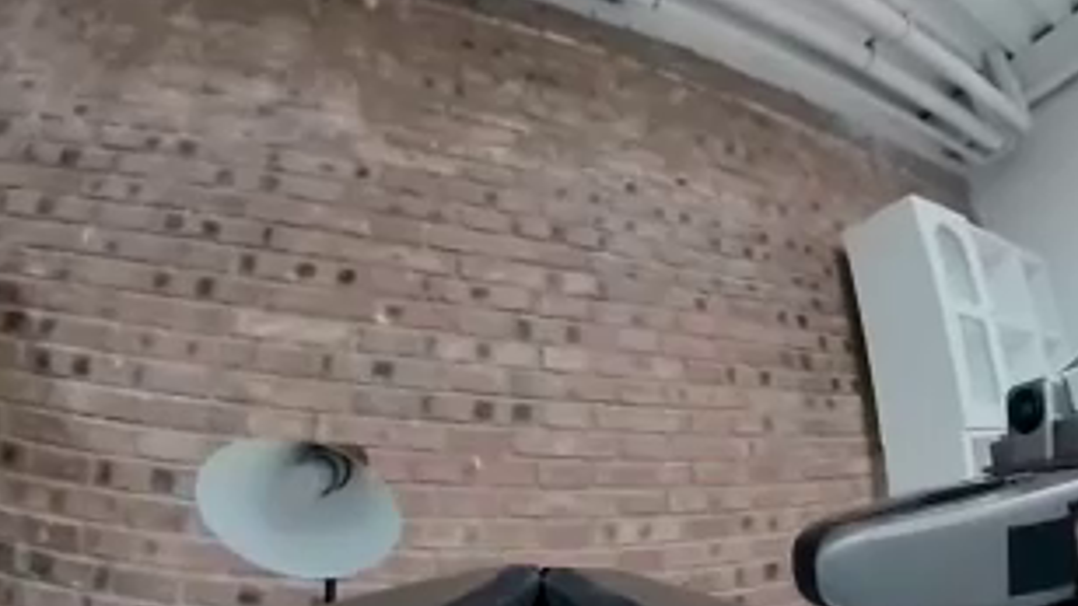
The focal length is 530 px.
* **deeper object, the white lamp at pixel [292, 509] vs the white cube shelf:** The white cube shelf
